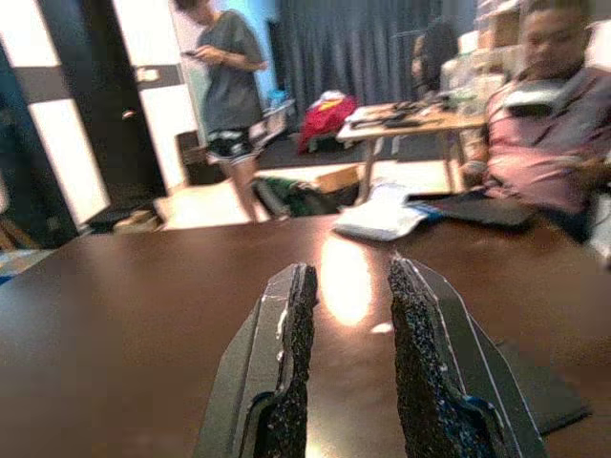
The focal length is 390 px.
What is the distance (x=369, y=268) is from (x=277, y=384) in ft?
1.760

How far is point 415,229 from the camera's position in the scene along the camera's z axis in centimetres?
69.9

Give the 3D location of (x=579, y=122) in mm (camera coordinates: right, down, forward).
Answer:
(696, -267, 984)

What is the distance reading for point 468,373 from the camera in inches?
2.67

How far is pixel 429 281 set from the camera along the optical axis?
9.1 cm

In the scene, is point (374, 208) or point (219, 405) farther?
point (374, 208)

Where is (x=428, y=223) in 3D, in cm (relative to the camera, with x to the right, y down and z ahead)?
(22.1, -0.5, 71.2)

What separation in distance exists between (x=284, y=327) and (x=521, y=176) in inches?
46.54

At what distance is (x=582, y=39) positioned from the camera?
96.7 centimetres

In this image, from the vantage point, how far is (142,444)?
34.8cm

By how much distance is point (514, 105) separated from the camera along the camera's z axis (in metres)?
1.072

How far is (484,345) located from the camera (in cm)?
7.3

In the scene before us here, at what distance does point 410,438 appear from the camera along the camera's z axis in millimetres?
84

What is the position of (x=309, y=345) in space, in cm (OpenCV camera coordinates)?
(0.0, 3.0, 9.7)

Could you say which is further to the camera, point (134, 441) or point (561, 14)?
point (561, 14)

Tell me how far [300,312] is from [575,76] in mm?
1190

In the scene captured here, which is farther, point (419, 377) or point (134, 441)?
point (134, 441)

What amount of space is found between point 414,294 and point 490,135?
4.236 feet

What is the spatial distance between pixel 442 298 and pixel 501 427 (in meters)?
0.029

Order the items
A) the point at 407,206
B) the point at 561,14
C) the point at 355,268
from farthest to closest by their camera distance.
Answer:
the point at 561,14
the point at 407,206
the point at 355,268

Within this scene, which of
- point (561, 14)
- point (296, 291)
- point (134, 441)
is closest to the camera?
point (296, 291)

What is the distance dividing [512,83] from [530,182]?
30.3cm

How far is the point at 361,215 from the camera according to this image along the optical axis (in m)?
0.737
